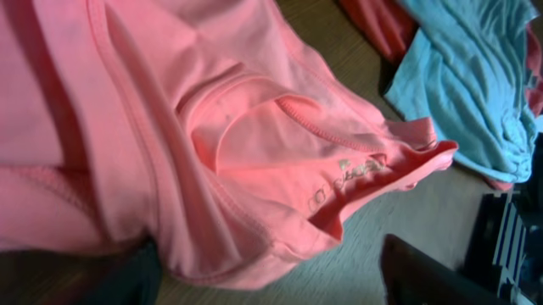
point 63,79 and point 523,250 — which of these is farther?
point 523,250

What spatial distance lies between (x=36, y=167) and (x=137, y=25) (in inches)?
2.75

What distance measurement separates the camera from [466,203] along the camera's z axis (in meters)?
0.299

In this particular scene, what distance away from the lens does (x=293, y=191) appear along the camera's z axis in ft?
0.500

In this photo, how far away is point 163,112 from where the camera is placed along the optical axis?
10.8 centimetres

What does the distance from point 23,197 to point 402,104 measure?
0.852 ft

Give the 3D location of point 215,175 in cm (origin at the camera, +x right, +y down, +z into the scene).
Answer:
(-2.5, 1.0, 12.3)

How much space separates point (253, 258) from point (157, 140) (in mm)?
61

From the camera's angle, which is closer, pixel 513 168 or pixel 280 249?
pixel 280 249

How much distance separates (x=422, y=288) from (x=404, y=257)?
10 millimetres

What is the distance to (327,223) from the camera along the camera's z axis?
6.24 inches

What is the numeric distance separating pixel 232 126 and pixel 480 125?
10.76 inches

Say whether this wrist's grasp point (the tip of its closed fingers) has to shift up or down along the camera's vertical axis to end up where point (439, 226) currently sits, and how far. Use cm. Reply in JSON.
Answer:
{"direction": "down", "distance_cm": 3.6}

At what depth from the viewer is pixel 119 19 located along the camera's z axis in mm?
110

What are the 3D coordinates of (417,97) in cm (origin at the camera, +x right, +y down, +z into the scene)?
(13.4, -5.1, 25.3)

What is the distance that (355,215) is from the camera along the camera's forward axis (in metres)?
0.198

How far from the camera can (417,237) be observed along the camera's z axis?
238mm

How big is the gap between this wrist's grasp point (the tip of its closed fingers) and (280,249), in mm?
25

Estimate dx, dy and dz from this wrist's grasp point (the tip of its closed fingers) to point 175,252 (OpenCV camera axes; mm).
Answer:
(-36, 4, 9)

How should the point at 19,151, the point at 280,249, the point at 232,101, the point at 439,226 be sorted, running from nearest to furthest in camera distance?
the point at 19,151 < the point at 280,249 < the point at 232,101 < the point at 439,226

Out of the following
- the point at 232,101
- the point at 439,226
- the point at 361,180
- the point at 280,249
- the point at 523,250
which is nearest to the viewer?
the point at 280,249

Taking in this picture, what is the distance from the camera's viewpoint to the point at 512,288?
0.252 metres

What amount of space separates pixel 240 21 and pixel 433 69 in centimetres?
20.0

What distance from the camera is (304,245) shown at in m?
0.131

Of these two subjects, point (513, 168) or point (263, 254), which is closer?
point (263, 254)

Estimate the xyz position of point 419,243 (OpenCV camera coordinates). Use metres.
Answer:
(0.128, 0.079, 0.238)

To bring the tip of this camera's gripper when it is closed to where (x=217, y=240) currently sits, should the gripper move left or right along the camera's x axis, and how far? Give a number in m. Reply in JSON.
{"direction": "left", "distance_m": 0.020}
